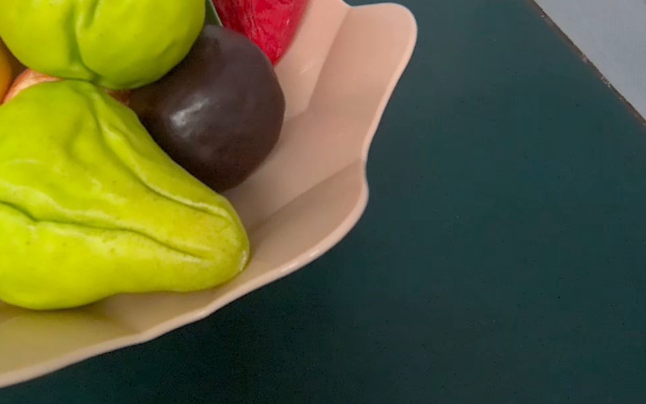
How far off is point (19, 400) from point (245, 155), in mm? 117 millimeters.
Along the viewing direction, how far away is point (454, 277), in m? 0.205 meters.
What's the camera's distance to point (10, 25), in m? 0.128 meters.
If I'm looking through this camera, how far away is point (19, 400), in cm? 14.8 centimeters.
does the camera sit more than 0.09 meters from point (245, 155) Yep.
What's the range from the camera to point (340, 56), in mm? 204 millimeters.
